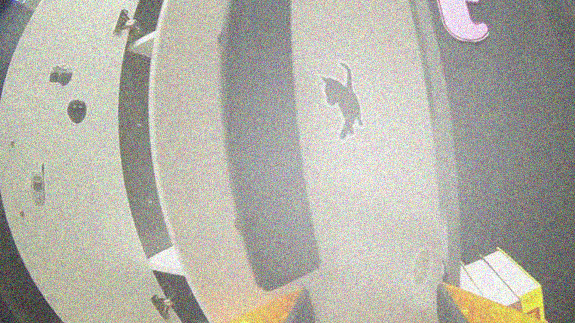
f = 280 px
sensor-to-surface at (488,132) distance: 623 millimetres
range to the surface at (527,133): 573 millimetres
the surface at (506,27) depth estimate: 585 millimetres
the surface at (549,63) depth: 528 millimetres
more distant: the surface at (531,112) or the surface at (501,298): the surface at (531,112)
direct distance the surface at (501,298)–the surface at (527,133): 621 millimetres
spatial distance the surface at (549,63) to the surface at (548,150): 350 millimetres
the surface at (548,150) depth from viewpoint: 542 millimetres
